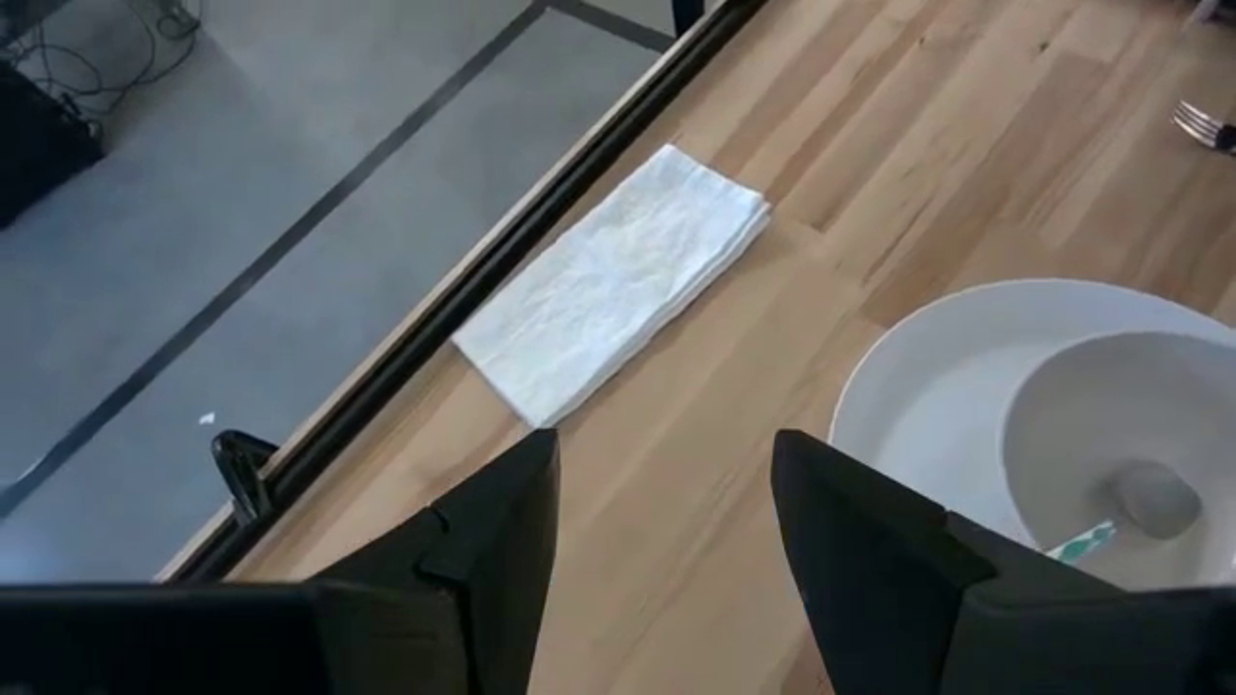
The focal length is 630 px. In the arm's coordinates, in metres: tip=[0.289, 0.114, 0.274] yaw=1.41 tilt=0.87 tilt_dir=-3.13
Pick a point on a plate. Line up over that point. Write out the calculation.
Plate: pixel (937, 375)
Spot straight below the gripper: (747, 624)
Gap right in the image ≈ 0.134 m
Gap up in the image ≈ 0.142 m
Image right, in the arm's axes = (cos(yaw), sin(yaw)) = (cos(1.41), sin(1.41)) = (0.160, 0.987)
Image up, in the arm's axes = (-sin(yaw), cos(yaw)) = (-0.987, 0.160)
Move = gap right × image right + gap up × image up = 0.134 × (0.160, 0.987) + 0.142 × (-0.987, 0.160) = (-0.119, 0.155) m
Goal = tip + move = (0.289, 0.114) + (-0.119, 0.155) = (0.170, 0.269) m
Length of the move = √((-0.119)² + 0.155²) = 0.195 m
Lined up before the move (within 0.02 m)? 0.195 ≥ 0.02, so no
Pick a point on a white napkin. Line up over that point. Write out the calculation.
White napkin: pixel (561, 329)
Spot straight below the gripper: (747, 624)
Gap right in the image ≈ -0.114 m
Gap up in the image ≈ 0.202 m
Image right, in the arm's axes = (cos(yaw), sin(yaw)) = (cos(1.41), sin(1.41)) = (0.160, 0.987)
Image up, in the arm's axes = (-sin(yaw), cos(yaw)) = (-0.987, 0.160)
Move = gap right × image right + gap up × image up = -0.114 × (0.160, 0.987) + 0.202 × (-0.987, 0.160) = (-0.218, -0.080) m
Goal = tip + move = (0.289, 0.114) + (-0.218, -0.080) = (0.071, 0.034) m
Length of the move = √((-0.218)² + (-0.080)²) = 0.232 m
Lined up before the move (within 0.02 m)? 0.232 ≥ 0.02, so no
